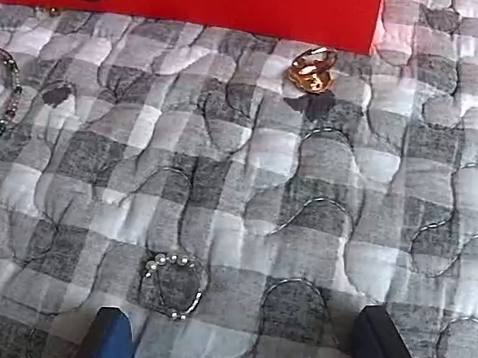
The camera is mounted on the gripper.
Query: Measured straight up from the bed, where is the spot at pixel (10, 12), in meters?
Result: 0.000 m
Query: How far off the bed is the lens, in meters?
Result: 0.123 m
